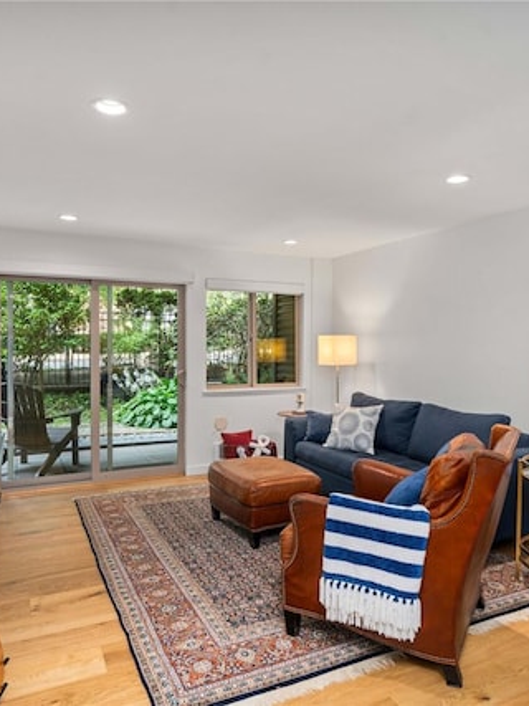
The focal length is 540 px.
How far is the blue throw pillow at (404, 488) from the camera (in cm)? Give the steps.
Opposite edges: (384, 502), (427, 467)
Actual span ≈ 23.7 cm
Span in pixels = √((427 − 384)² + (502 − 467)²) = 55 px
Distance = focal length × actual span / span in pixels = 540 × 23.7 / 55 = 232.7 cm
